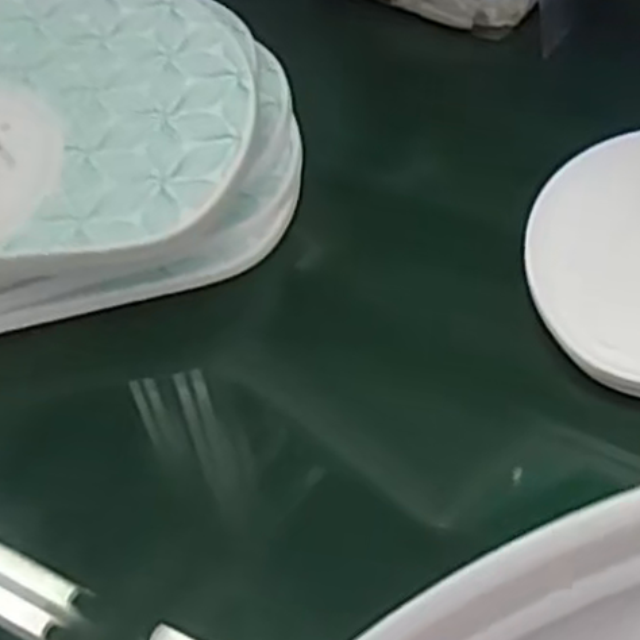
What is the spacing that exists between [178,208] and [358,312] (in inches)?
19.45

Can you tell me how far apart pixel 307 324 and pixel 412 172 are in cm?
16.8

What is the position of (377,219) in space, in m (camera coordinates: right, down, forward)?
(0.055, -0.091, 0.889)

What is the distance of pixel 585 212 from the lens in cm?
44.7

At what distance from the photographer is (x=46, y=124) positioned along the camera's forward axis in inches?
17.84

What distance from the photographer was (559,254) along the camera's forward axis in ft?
1.420

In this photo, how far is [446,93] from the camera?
86.5 centimetres

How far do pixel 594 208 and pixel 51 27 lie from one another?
0.894 feet

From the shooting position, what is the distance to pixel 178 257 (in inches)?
18.06

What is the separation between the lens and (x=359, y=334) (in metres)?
0.904

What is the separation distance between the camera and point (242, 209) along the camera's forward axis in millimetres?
466

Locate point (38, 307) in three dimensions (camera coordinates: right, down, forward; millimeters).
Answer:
(-121, -5, 455)

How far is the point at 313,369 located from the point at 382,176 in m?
0.184

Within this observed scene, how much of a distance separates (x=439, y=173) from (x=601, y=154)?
1.396ft

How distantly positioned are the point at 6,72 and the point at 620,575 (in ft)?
1.458

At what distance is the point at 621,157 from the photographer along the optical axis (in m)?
0.468

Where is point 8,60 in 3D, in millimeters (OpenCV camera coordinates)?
(-140, -120, 482)

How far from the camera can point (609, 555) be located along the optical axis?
0.285 ft
